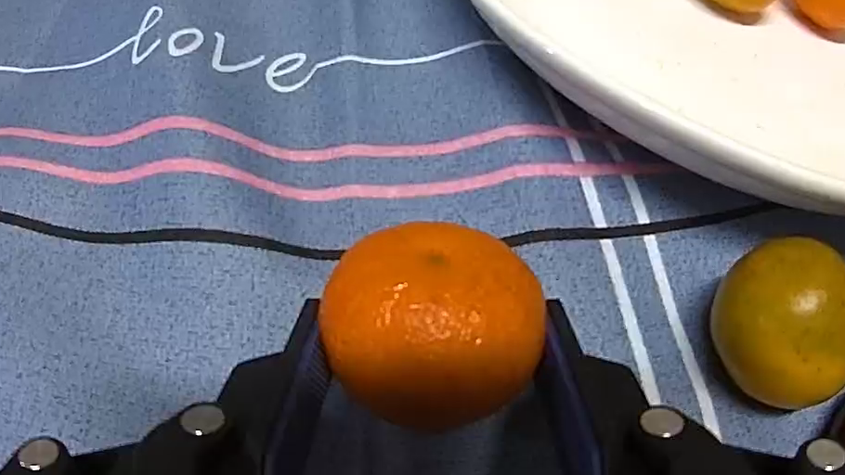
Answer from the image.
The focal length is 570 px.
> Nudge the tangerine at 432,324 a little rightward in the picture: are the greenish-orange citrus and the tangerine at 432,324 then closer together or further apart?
closer together
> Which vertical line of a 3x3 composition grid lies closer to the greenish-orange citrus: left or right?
right
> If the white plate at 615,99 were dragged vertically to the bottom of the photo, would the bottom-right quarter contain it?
yes
